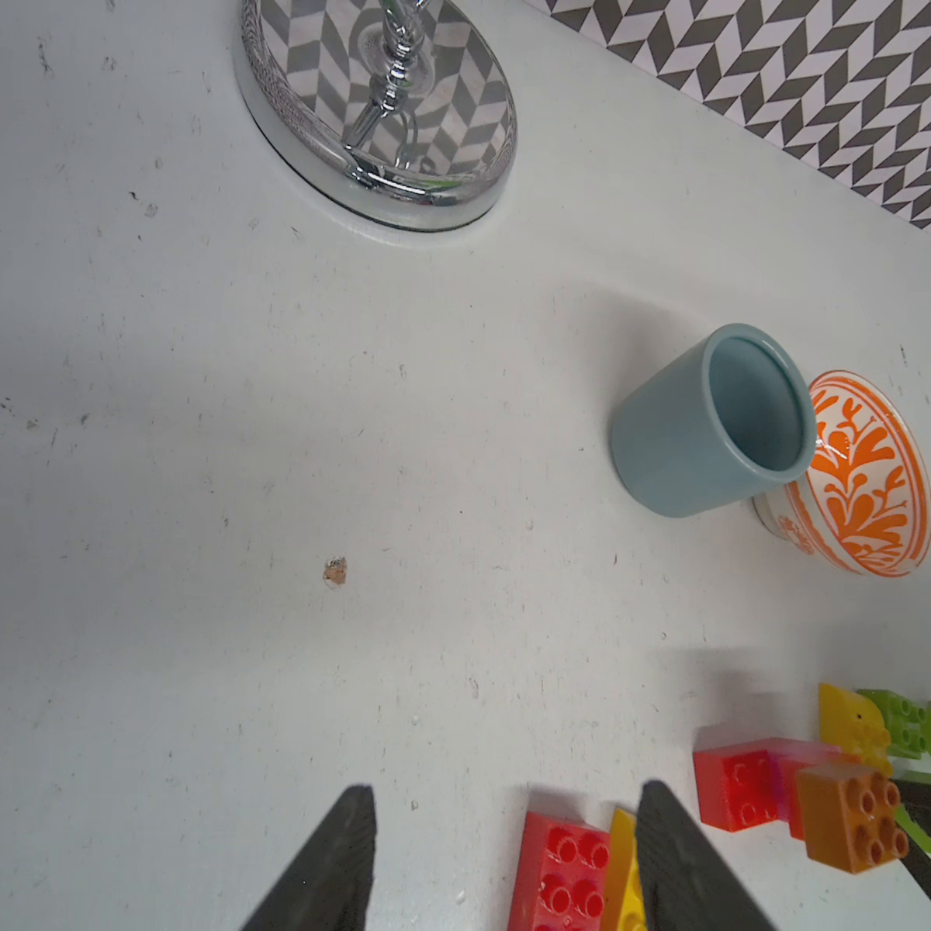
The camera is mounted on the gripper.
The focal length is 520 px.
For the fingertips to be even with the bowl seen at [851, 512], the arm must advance 9.5 inches.
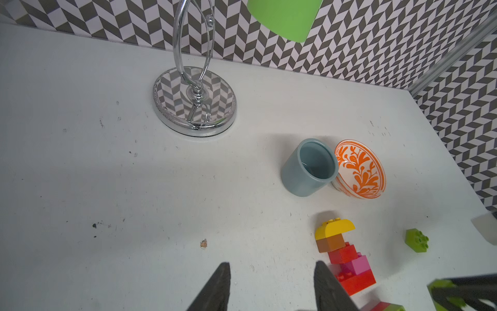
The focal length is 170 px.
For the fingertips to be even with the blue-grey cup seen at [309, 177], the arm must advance 6.5 inches.
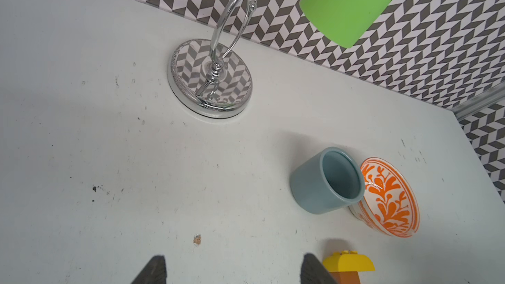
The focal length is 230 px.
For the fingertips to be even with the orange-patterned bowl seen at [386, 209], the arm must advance 8.9 inches.
